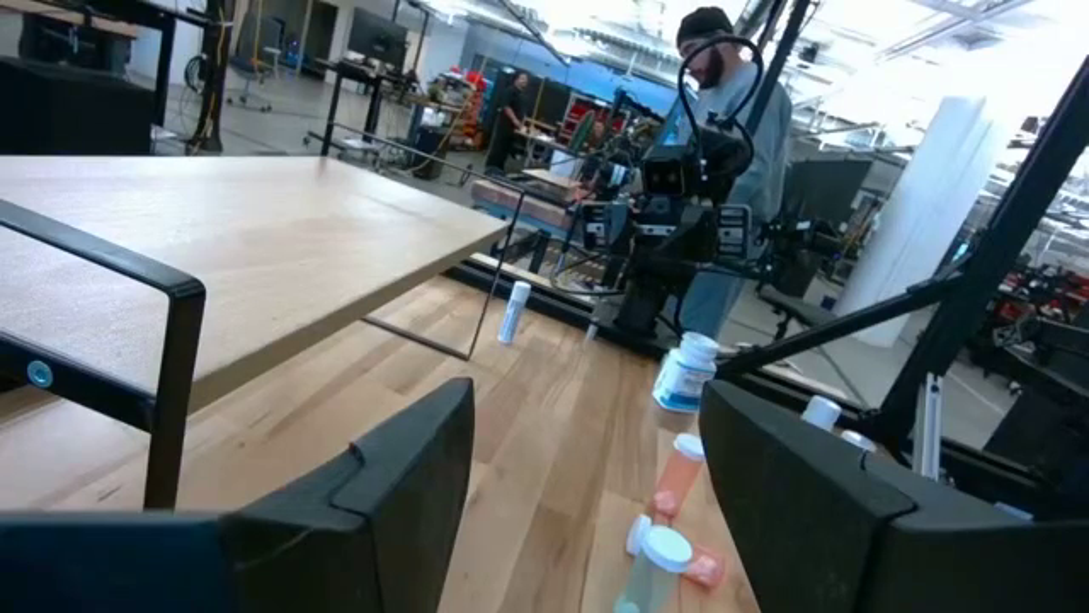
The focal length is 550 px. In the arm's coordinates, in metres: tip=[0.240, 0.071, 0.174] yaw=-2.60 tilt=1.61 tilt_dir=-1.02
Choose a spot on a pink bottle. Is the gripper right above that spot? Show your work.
Pink bottle: at (705, 571)
Going straight down, the gripper lands: below the picture
Error right in the picture ~ 0.159 m
Error up in the picture ~ 0.195 m
Picture right, in the arm's axes = (cos(yaw), sin(yaw)) = (cos(-2.60), sin(-2.60)) = (-0.857, -0.516)
Picture up, in the arm's axes = (-sin(yaw), cos(yaw)) = (0.516, -0.857)
Move = error right * picture right + error up * picture up = 0.159 * (-0.857, -0.516) + 0.195 * (0.516, -0.857) = (-0.036, -0.249) m
New position = tip + move = (0.240, 0.071) + (-0.036, -0.249) = (0.204, -0.178) m
Distance to move = sqrt((-0.036)**2 + (-0.249)**2) = 0.252 m
Lined up (within 0.02 m)? 0.252 >= 0.02, so no
